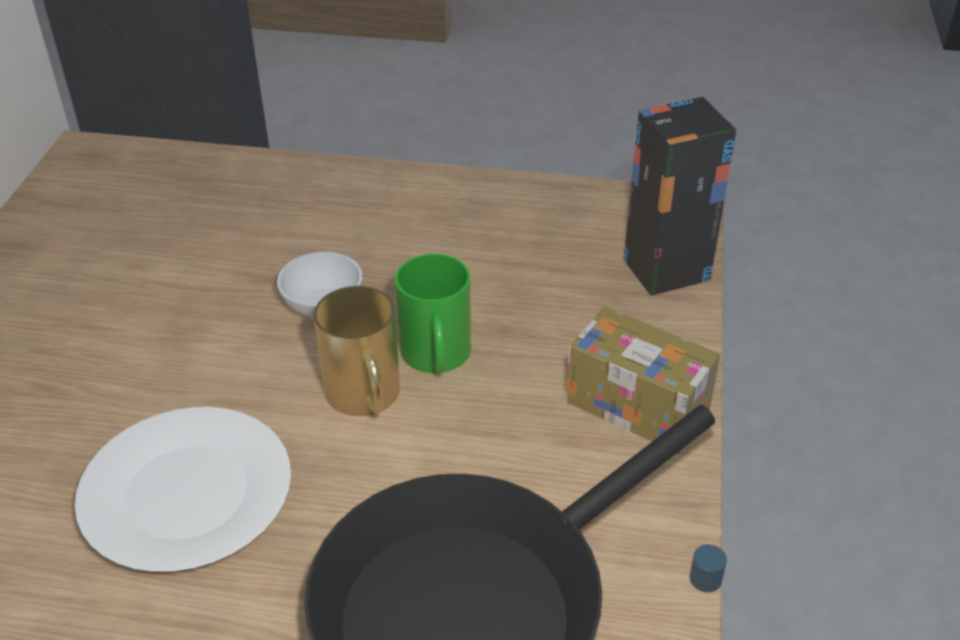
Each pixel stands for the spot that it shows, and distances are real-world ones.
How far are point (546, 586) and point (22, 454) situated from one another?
518 millimetres

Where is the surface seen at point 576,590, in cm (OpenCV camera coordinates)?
(8.0, 22.5, 93.1)

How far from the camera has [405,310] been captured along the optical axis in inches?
43.71

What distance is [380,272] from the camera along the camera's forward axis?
1.275 meters

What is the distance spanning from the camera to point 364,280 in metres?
1.265

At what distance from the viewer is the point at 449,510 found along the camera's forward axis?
3.274 feet

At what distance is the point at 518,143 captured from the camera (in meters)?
3.189

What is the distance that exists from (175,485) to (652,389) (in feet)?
1.479

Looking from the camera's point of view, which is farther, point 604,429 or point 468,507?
point 604,429

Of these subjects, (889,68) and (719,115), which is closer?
(719,115)

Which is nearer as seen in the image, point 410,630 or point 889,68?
point 410,630

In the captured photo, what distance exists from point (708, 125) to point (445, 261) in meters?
0.300

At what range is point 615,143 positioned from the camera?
3.187 m

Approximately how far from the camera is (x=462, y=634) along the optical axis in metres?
0.919

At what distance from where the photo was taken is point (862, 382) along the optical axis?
246.7 centimetres

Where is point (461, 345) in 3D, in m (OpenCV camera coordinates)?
(-0.019, 0.026, 1.143)

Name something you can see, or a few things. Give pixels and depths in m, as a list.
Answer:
- plate (182, 489): 1.035 m
- bowl (316, 279): 1.249 m

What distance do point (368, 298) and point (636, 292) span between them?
31.9cm
